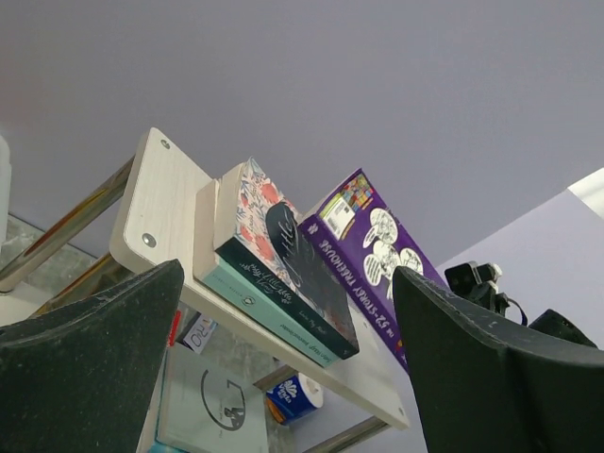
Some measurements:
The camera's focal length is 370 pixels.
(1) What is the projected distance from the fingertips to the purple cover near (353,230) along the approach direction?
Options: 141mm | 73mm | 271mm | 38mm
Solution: 141mm
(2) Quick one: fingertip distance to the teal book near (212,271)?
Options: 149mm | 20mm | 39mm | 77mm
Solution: 149mm
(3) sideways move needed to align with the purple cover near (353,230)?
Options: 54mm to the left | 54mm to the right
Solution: 54mm to the right
